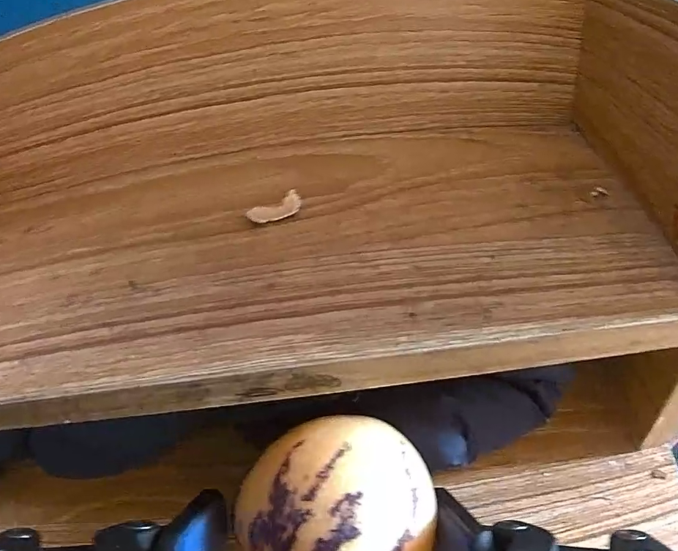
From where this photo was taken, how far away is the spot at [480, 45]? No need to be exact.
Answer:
181 mm
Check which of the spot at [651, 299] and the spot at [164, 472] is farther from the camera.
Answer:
The spot at [164, 472]
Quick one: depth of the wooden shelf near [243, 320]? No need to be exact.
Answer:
135 mm
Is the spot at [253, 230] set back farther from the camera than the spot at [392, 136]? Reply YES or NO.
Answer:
NO
